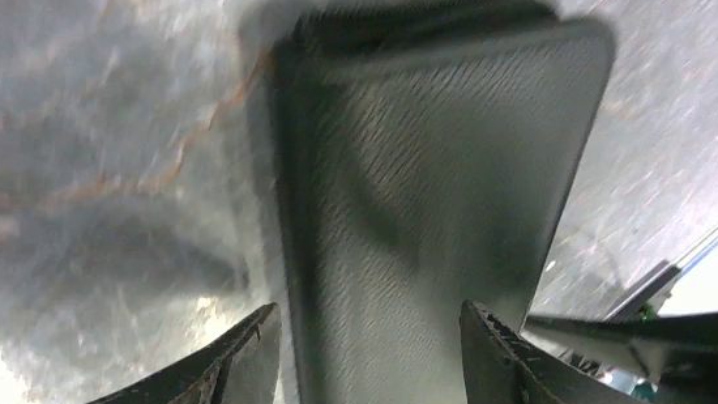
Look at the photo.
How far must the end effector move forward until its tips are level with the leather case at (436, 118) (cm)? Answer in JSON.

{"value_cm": 3.0}

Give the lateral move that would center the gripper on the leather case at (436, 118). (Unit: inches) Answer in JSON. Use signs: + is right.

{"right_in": 0.7}

